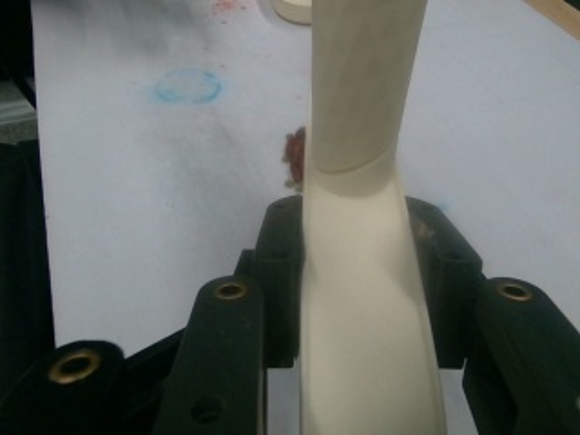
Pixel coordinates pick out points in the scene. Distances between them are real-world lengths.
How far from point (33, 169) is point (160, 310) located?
7.72 inches

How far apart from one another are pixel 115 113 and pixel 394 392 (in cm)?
28.4

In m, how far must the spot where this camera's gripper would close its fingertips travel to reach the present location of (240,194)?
0.149

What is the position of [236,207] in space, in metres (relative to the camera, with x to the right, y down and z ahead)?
(-0.032, -0.006, 0.245)

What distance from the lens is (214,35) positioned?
35.5 cm

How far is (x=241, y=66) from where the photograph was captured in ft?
1.082

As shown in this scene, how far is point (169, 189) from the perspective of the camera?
252mm

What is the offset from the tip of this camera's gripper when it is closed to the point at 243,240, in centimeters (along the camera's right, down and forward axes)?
(-4.3, 0.7, 12.0)

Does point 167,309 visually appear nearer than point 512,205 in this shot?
Yes

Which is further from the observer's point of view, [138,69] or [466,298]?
[138,69]

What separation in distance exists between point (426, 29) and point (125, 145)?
0.302 m

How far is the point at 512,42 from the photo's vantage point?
0.375 metres

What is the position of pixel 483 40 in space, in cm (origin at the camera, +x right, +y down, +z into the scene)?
(19.1, -17.4, 37.4)

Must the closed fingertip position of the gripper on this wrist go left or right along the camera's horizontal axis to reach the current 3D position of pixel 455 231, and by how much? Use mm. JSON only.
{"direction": "right", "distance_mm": 20}

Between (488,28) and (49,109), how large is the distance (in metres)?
0.405

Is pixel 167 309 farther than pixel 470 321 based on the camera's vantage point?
Yes

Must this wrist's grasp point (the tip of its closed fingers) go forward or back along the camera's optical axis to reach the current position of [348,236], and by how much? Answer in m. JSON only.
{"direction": "back", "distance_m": 0.019}

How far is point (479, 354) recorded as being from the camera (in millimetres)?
70

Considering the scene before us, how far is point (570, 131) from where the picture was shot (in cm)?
30.0

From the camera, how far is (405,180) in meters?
0.262

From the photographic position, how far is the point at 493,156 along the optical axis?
27.9 cm

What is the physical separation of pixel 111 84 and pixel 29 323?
17.9 centimetres

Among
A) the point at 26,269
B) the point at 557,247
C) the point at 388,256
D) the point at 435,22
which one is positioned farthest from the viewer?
the point at 435,22

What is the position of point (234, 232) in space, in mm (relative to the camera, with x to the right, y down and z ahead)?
(-32, 9, 234)

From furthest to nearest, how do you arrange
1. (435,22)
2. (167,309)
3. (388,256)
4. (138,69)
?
(435,22) → (138,69) → (167,309) → (388,256)

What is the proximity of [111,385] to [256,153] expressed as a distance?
8.89 inches

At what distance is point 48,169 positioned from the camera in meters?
0.260
